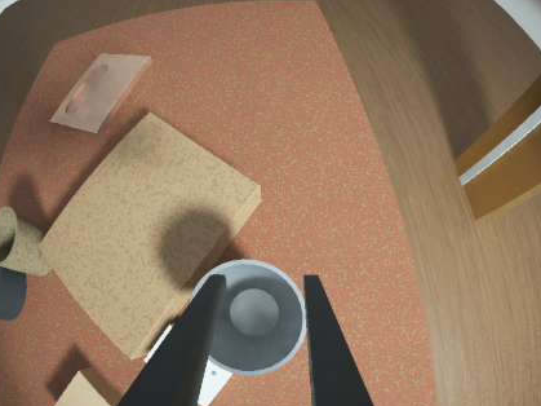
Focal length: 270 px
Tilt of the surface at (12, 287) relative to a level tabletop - 90°
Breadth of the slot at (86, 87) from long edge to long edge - 3.6 cm
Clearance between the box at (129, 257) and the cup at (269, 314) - 2.9 cm
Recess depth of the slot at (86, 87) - 0.5 cm
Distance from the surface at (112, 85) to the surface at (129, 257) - 27.9 cm
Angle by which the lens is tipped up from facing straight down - 21°
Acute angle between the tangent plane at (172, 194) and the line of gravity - 90°
